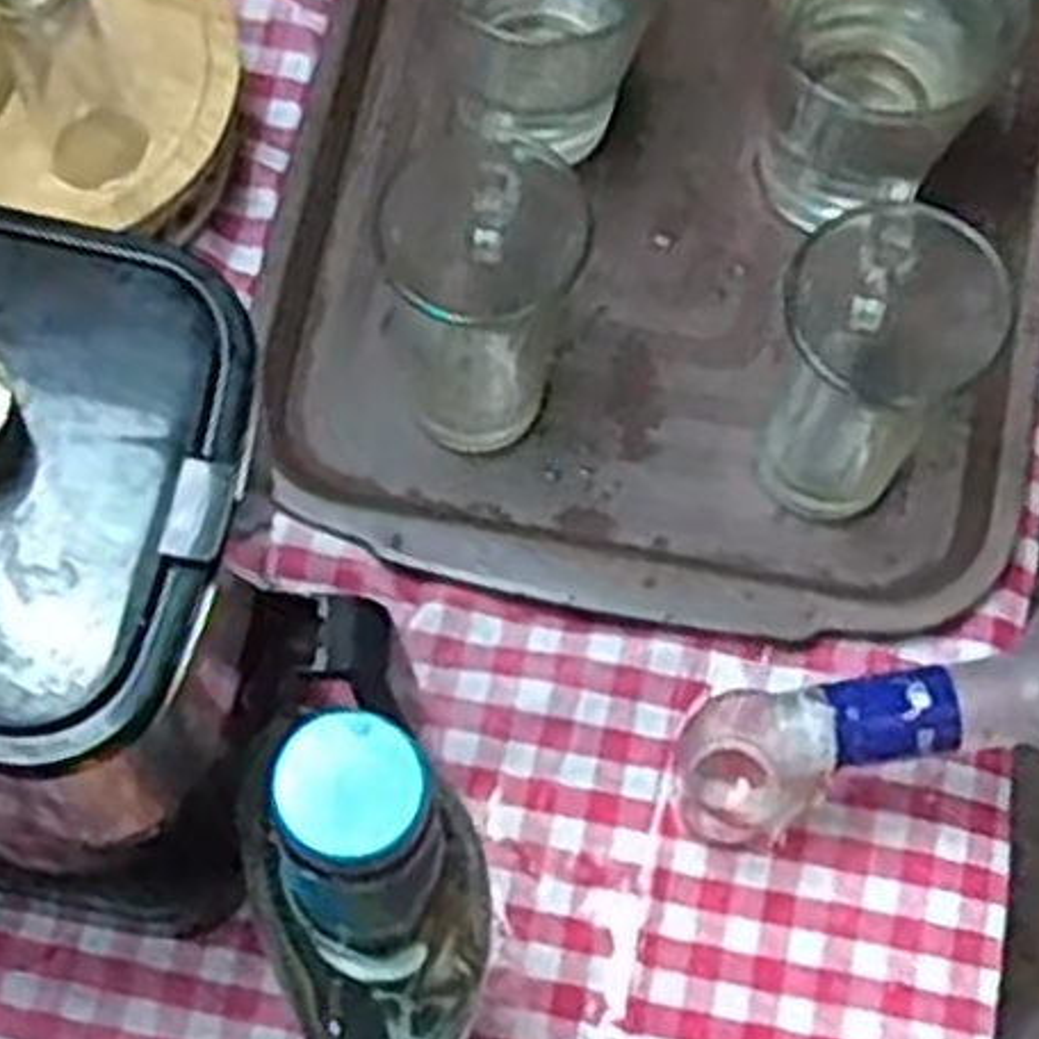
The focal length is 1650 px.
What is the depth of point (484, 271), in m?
0.580
